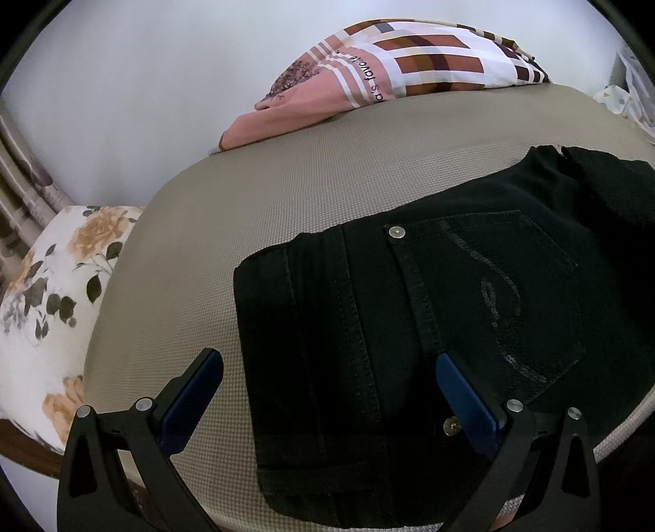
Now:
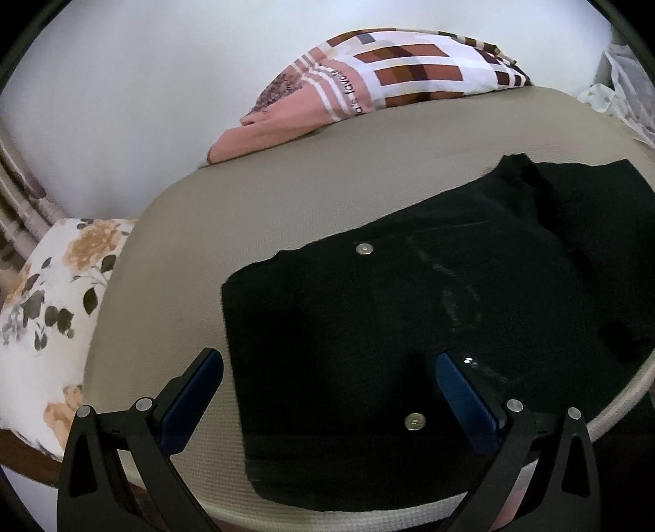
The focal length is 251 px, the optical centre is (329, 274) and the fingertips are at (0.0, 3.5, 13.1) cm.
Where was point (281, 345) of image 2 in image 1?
[302, 338]
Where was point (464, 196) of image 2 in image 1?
[495, 184]
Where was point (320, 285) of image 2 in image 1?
[345, 271]
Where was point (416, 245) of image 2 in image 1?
[451, 231]
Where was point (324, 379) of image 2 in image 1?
[350, 377]
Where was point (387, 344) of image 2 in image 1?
[423, 338]
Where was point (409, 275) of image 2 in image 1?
[446, 262]
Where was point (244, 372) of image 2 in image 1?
[255, 368]
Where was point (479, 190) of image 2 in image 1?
[509, 179]
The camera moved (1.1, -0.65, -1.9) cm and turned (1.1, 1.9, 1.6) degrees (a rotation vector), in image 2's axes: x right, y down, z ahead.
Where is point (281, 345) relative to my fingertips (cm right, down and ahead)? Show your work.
Match in image 1: (302, 338)
Lens distortion: too large to triangulate
Estimated depth ≈ 14.7 cm
Right of the camera ≈ -2.9 cm
Down from the camera ≈ 4.3 cm
Offset = (right, down, depth) - fingertips = (-2.9, 4.3, 14.7) - (0.0, 3.5, 13.1) = (-2.9, 0.8, 1.6) cm
If I closed now, would that point be between the fingertips? maybe
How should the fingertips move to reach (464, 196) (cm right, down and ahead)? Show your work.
Match in image 1: (495, 184)
Lens distortion: too large to triangulate
Estimated depth ≈ 18.5 cm
Right of the camera ≈ 11.5 cm
Down from the camera ≈ -6.7 cm
Offset = (right, down, depth) - fingertips = (11.5, -6.7, 18.5) - (0.0, 3.5, 13.1) = (11.5, -10.2, 5.4) cm
If I closed now, would that point be between the fingertips? no
